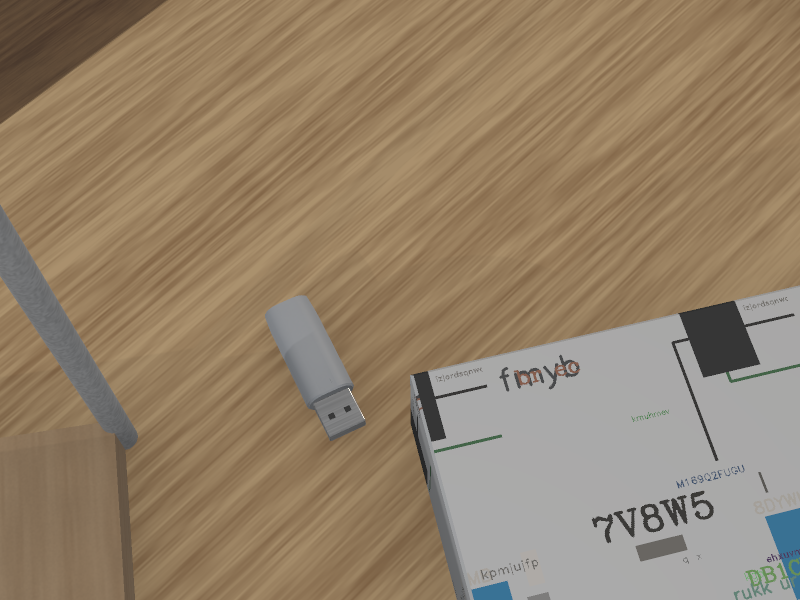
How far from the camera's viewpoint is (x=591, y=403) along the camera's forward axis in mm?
332

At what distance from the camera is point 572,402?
1.090 feet

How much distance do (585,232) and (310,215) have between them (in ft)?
0.300

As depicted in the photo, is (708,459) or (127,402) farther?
(127,402)

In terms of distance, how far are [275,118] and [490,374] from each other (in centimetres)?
13.8

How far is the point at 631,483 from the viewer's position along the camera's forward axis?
0.322m

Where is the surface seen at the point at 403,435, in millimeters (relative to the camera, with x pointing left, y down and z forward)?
(-1, 41, 371)

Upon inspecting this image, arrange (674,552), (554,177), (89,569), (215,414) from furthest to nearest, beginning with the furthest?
(554,177) → (215,414) → (89,569) → (674,552)

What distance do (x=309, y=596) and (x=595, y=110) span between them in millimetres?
192

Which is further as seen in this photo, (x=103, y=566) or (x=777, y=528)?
(x=103, y=566)

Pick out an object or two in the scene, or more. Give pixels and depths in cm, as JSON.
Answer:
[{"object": "plug", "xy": [315, 365], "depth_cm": 37.0}]

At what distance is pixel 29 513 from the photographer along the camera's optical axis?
0.346 metres

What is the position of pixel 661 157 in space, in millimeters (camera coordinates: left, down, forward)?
(-89, -48, 414)

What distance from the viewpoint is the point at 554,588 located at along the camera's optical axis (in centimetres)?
31.0

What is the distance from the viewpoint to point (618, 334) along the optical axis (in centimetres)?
34.1

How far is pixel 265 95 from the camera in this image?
1.401 ft

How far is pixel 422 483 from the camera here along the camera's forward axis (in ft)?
1.196

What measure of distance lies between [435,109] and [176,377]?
130mm
